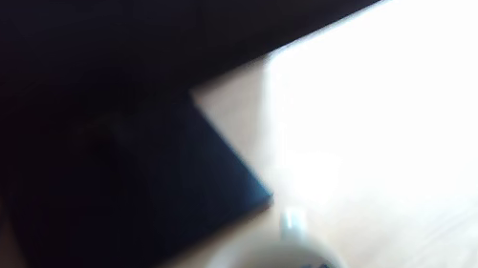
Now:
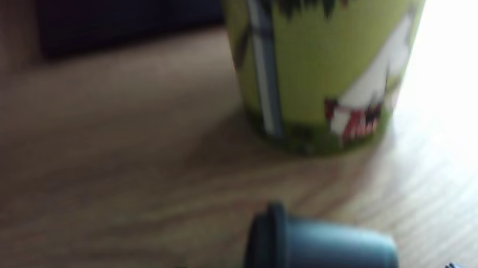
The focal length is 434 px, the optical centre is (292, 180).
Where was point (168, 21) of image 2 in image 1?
[149, 266]
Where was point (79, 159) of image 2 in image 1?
out of view
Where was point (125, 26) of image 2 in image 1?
out of view
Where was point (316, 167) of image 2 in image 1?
out of view
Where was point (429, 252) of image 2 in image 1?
out of view
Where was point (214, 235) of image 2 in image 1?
out of view
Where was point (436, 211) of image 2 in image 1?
out of view
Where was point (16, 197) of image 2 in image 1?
out of view
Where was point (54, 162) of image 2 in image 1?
out of view
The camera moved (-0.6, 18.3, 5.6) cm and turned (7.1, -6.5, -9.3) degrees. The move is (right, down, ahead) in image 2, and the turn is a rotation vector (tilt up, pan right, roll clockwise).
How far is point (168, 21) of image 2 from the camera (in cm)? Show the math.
Match in image 1: (149, 266)
Lens distortion: small
Corrected for the turn = (149, 266) rotated by (-7.1, 6.5, 9.3) degrees = (182, 299)
Shift in y = 299 − 21 = 278 px
Pixels from centre = 299 − 180 = 119 px
Depth = (focal length × move down − pixels from centre × move ahead) ÷ shift = (434 × 18.3 − 119 × 5.6) ÷ 278 = (7942.2 − 666.4) ÷ 278 = 7275.8 ÷ 278 = 26.2 cm
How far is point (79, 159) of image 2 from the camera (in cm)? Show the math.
Match in image 1: out of view, so can't triangulate
Estimated depth ≈ 18.8 cm
